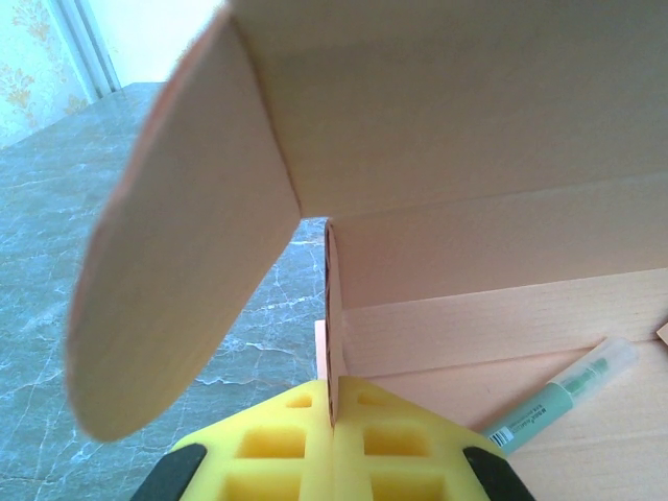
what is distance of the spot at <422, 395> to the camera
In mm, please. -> 165
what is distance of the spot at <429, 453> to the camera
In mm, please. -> 64
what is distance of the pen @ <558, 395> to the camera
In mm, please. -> 150
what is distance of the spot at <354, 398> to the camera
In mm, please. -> 81
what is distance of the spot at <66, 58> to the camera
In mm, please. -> 551
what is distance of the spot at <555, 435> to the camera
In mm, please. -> 147
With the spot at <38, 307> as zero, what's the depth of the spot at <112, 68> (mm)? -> 361
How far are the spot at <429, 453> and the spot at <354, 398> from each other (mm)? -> 20
